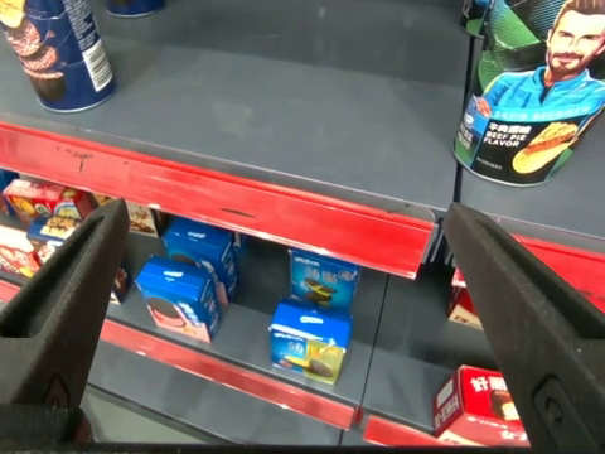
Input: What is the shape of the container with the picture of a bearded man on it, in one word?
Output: Cylindrical
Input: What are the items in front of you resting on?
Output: They are on dark grey shelves with red front edges.
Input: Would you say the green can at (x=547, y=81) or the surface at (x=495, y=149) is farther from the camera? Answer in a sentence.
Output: From the camera's viewpoint, the farther of the green can at (x=547, y=81) and the surface at (x=495, y=149) is the surface at (x=495, y=149).
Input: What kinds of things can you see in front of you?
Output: Cans, small boxes, shelves and gripper fingers
